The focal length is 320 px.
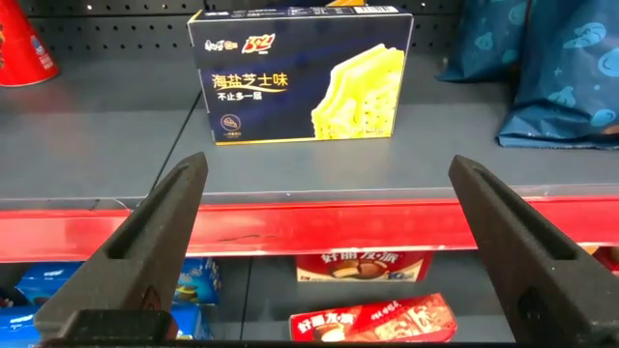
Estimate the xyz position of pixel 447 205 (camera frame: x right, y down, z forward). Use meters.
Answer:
(0.113, 0.027, 0.256)

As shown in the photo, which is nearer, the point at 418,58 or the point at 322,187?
the point at 322,187

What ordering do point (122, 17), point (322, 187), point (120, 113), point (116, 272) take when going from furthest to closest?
point (122, 17), point (120, 113), point (322, 187), point (116, 272)

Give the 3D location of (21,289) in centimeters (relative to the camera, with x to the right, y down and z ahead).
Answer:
(-51.1, 20.9, 55.6)

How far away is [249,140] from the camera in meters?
0.319

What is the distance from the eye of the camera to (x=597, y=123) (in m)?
0.267

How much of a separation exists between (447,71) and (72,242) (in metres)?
0.461

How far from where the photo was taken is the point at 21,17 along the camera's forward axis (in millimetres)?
406

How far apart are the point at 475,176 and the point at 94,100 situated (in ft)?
1.433

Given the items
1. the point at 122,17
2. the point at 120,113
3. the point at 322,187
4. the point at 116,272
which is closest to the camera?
the point at 116,272

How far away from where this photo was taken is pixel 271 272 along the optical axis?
0.704 metres

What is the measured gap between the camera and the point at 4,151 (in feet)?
1.009

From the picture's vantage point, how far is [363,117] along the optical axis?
318 millimetres

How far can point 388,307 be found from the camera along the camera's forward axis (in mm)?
529

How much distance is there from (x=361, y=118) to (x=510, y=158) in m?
0.143

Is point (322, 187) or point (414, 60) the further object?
point (414, 60)

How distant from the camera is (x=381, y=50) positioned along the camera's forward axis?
0.918 ft

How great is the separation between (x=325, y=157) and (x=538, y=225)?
223 mm

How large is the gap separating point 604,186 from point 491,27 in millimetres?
207

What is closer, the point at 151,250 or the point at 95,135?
the point at 151,250

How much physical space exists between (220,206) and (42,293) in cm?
53.8

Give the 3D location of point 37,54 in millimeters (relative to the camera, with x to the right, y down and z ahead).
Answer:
(-367, -160, 422)

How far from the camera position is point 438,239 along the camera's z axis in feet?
0.874
